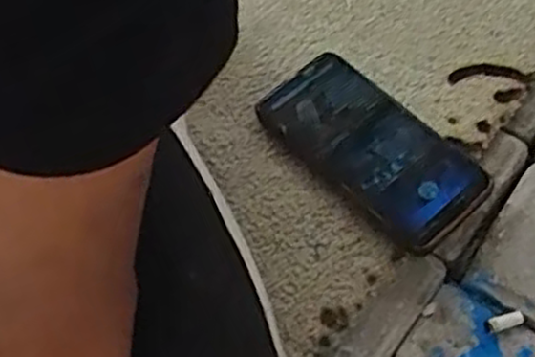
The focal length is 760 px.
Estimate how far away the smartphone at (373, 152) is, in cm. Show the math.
Edges: (290, 77), (462, 222)
Real span across the line of sight ~ 14.8 cm
Span in pixels = sqrt((462 - 290)**2 + (222 - 77)**2) = 225 px
Depth = focal length * real span / span in pixels = 760 * 14.8 / 225 = 50.0 cm
